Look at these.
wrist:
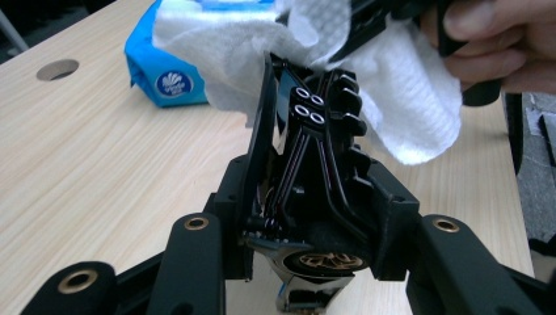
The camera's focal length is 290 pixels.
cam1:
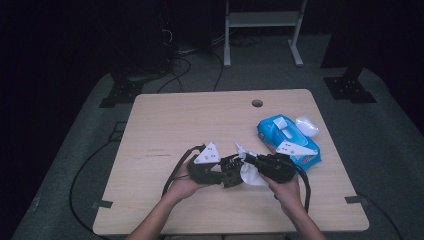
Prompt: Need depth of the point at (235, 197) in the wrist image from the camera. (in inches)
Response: 3.1

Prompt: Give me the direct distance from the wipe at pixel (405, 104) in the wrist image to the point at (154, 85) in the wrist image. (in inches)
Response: 9.5

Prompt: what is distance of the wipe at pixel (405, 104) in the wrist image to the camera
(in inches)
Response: 4.8

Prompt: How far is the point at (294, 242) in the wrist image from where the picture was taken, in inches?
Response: 3.0

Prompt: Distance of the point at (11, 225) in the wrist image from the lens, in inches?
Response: 8.7

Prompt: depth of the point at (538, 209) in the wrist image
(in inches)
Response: 35.9

